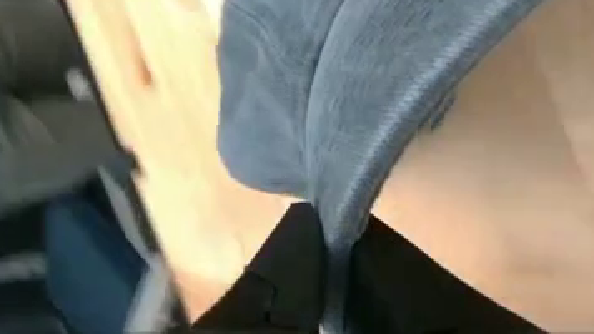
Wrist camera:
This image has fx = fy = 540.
depth reading for the surface at (57, 100) - 110.1 centimeters
extra camera distance the surface at (37, 180) compared to the surface at (564, 176) - 81.7 centimeters
measured depth of the surface at (343, 246) - 9.0 centimeters
farther of the surface at (395, 130) and the surface at (573, 261) - the surface at (573, 261)
distance camera to the surface at (475, 233) - 27.3 centimeters
